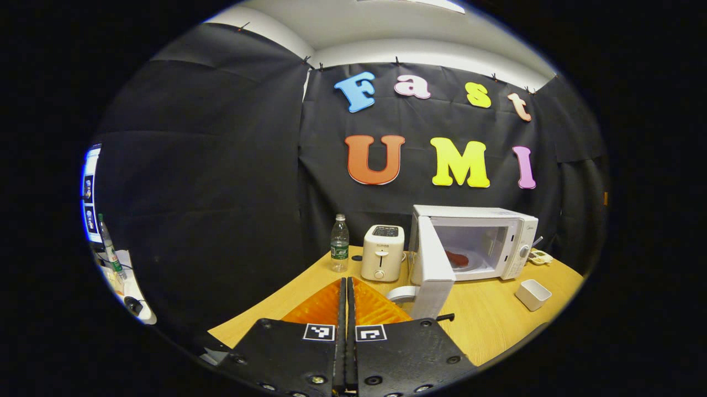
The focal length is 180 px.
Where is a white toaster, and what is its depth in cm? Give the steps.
Position in the image: (384, 240)
Edges: (363, 251), (403, 254)
Span in pixels = √((403 - 363)² + (254 - 251)²) = 40 px
Physical span ≈ 11.0 cm
Depth = focal length × physical span / span in pixels = 180 × 11.0 / 40 = 49.5 cm
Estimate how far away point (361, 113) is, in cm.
87.0
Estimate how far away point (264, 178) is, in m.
0.707
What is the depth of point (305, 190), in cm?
89.7
